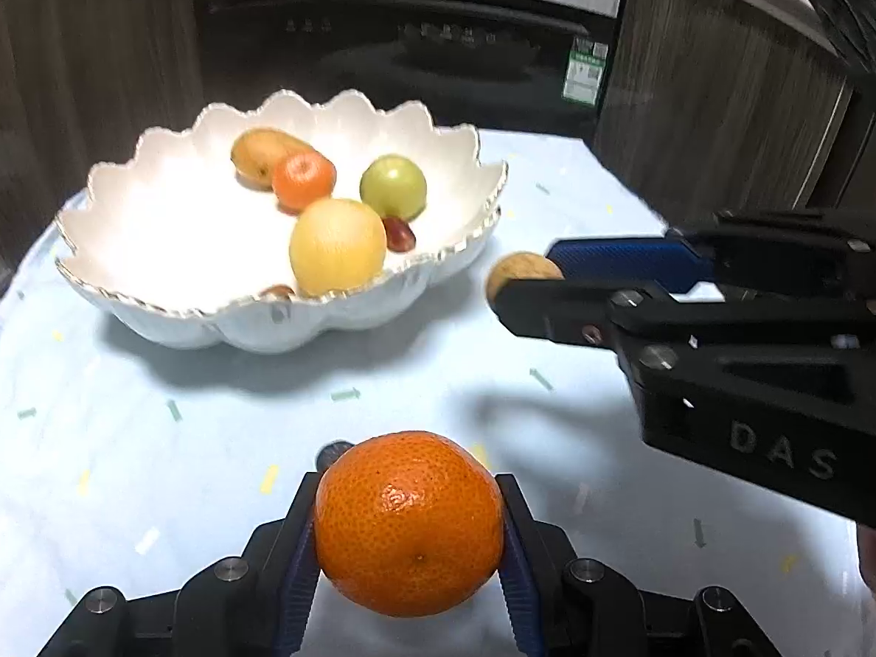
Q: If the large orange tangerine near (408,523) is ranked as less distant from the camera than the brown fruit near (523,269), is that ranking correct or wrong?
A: correct
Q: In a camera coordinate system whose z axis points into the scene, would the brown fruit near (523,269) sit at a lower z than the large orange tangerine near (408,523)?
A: no
